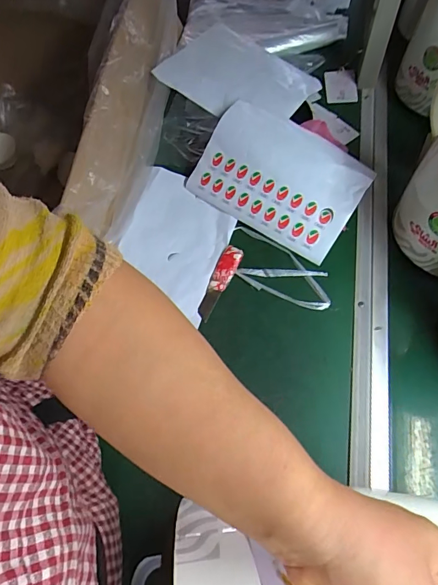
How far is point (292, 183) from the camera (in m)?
0.555
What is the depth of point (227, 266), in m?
0.541
